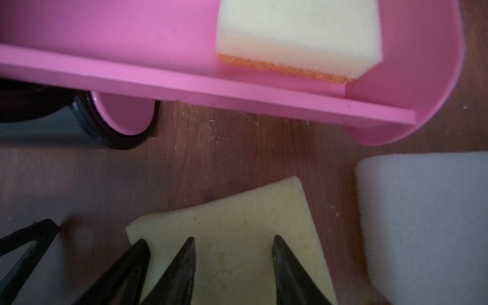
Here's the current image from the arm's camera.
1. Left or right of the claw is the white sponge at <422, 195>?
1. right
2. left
1
